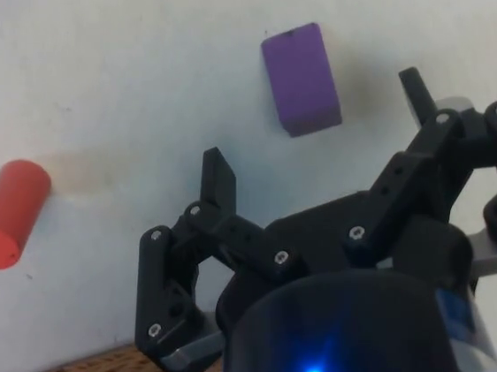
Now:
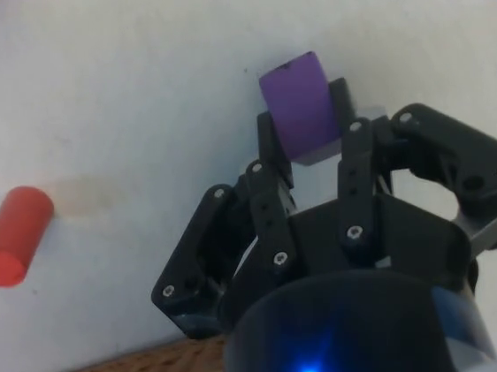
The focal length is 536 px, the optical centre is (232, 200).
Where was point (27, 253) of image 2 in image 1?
[22, 231]
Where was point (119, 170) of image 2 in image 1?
[124, 145]
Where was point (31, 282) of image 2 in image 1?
[25, 266]
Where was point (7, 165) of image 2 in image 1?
[1, 136]
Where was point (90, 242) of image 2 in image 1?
[90, 224]
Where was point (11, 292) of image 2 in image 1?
[3, 277]
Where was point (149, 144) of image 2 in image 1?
[158, 116]
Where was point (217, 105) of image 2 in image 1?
[235, 73]
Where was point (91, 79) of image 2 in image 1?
[96, 40]
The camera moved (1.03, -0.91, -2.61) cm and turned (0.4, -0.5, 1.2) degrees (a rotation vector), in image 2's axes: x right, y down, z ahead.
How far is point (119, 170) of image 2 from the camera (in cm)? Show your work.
In image 1: (124, 145)
Lens distortion: small
Without the rotation = (124, 145) rotated by (-0.4, 0.5, -1.2) degrees = (128, 151)
Disparity in y = 151 - 170 = -19 px
Pixels from centre = 151 - 200 = -49 px
Depth = (focal length * move down - pixels from centre * move ahead) / disparity = (536 * (-0.91) - (-49) * (-2.61)) / (-19) = (-487.76 - 127.89) / (-19) = -615.65 / (-19) = 32.4 cm
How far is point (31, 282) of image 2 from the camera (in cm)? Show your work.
In image 1: (25, 266)
Lens distortion: small
Without the rotation = (25, 266) rotated by (-0.4, 0.5, -1.2) degrees = (32, 274)
Disparity in y = 274 - 282 = -8 px, too small to triangulate
Estimated depth: about 38.0 cm
